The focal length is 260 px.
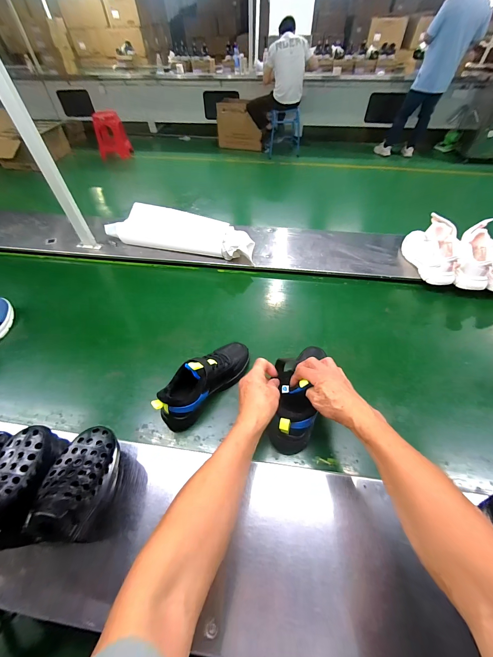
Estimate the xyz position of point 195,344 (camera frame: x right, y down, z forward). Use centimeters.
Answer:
(-13.3, 4.1, 67.6)

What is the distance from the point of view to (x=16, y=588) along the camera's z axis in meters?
0.378

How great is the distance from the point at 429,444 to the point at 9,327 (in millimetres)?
1054

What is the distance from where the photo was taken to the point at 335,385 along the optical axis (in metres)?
0.436

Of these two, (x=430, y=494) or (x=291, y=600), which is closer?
(x=430, y=494)

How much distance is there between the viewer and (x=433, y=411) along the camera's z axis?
561mm

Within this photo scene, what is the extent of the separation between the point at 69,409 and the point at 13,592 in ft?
0.936

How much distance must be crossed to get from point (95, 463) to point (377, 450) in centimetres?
39.6

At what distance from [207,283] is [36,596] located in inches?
28.09

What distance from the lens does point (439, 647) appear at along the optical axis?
0.307 metres

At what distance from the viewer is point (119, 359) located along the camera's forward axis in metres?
0.623

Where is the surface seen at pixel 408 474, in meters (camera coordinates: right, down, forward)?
(0.198, 0.178, 0.314)

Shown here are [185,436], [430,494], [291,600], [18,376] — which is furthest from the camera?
[18,376]

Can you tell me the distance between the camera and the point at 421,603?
13.38 inches

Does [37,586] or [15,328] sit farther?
[15,328]

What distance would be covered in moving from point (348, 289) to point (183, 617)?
2.554ft

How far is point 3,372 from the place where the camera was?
0.629 meters

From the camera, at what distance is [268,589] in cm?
37.8

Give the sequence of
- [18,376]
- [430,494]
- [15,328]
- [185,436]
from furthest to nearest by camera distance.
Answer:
[15,328] → [18,376] → [185,436] → [430,494]

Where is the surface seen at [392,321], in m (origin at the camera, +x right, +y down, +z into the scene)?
(0.401, -0.020, 0.709)

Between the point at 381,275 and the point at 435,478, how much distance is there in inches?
25.77

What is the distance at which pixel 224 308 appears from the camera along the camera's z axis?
74.7cm

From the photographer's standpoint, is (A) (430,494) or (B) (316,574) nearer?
(A) (430,494)
